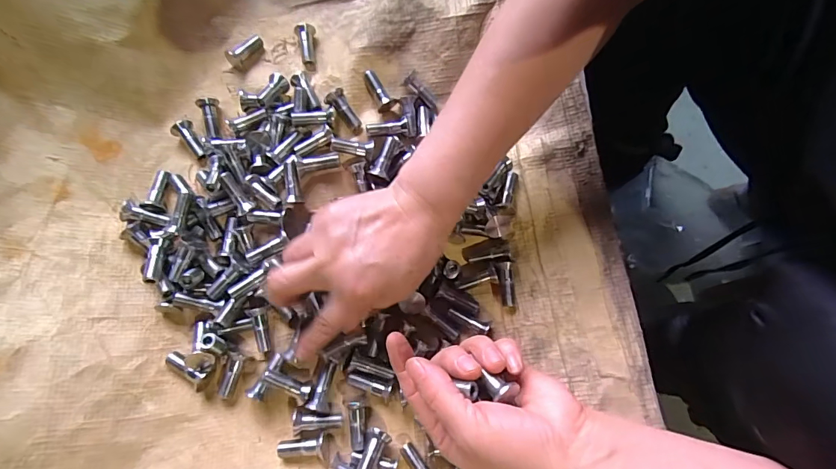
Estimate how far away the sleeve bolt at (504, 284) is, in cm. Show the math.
Edges: (503, 261), (509, 307)
Actual size ≈ 3.7 cm
Size in pixels = √((509 − 503)² + (307 − 261)²) = 46 px
Focal length ≈ 420 px
Depth = focal length × actual size ÷ size in pixels = 420 × 3.7 ÷ 46 = 33.8 cm
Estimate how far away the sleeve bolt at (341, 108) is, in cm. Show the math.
Edges: (328, 93), (362, 131)
Actual size ≈ 4.3 cm
Size in pixels = √((362 − 328)² + (131 − 93)²) = 51 px
Depth = focal length × actual size ÷ size in pixels = 420 × 4.3 ÷ 51 = 35.4 cm
